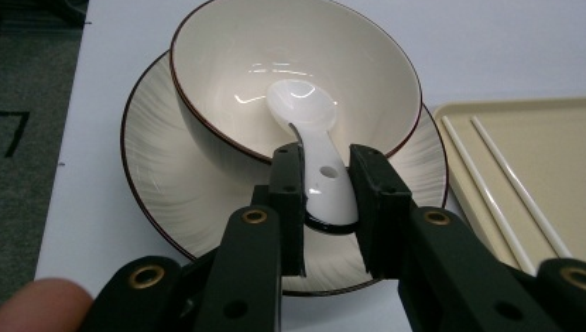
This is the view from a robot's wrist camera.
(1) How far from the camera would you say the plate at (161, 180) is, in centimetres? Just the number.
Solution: 15.7
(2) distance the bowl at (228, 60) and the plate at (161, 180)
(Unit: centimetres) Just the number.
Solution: 7.3
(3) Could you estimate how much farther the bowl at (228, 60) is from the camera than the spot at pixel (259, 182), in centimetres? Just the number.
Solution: 5.6
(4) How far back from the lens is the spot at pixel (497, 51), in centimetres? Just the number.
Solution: 31.3
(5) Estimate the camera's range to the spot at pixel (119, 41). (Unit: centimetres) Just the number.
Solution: 22.4
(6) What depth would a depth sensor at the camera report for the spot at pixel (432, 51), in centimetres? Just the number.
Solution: 29.0
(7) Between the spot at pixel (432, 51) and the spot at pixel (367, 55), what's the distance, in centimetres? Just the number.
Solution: 16.0
